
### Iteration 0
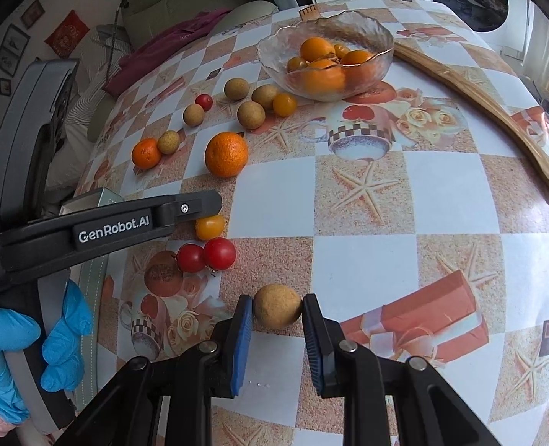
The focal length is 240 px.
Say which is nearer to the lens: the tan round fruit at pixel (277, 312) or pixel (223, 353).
pixel (223, 353)
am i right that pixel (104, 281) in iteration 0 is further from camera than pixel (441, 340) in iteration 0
yes
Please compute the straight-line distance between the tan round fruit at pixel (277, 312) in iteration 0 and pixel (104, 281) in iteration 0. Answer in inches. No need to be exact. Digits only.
9

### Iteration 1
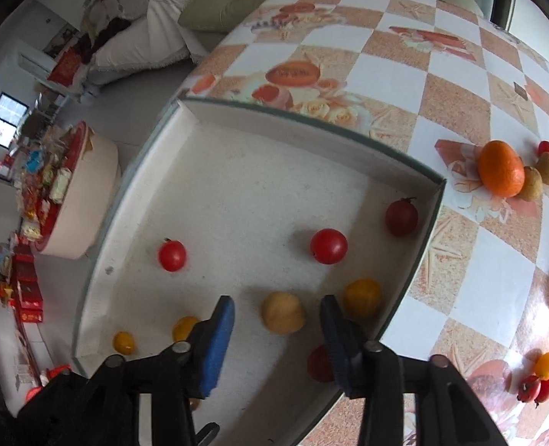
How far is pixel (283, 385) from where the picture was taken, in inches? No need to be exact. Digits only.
5
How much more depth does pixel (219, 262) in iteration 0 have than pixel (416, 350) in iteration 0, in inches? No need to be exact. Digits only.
2
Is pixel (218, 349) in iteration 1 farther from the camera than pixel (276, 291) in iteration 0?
no
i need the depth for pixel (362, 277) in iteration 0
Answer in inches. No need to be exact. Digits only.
5
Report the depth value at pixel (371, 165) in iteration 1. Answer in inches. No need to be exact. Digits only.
5
